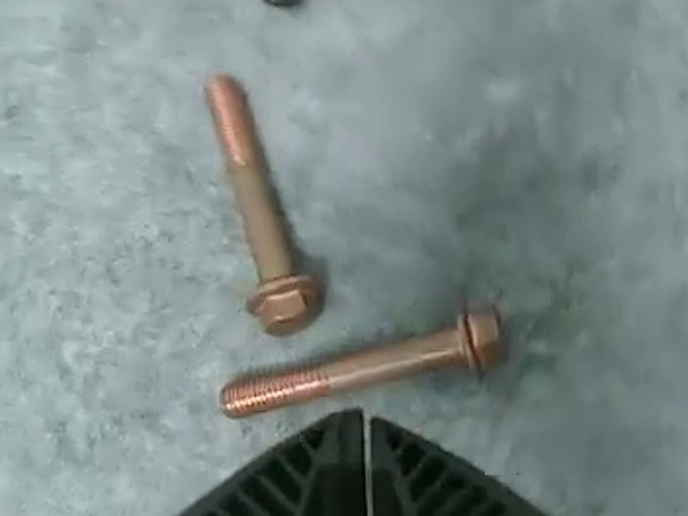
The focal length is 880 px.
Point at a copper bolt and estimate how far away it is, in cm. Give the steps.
Location: (472, 344)
Edges: (223, 388), (501, 337)
Size in pixels = √((501 − 223)² + (388 − 337)²) = 283 px
Physical size ≈ 7.4 cm
Depth = focal length × physical size / size in pixels = 880 × 7.4 / 283 = 23.0 cm
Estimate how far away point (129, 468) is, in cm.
23.6
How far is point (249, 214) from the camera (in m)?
0.234
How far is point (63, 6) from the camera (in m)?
0.267
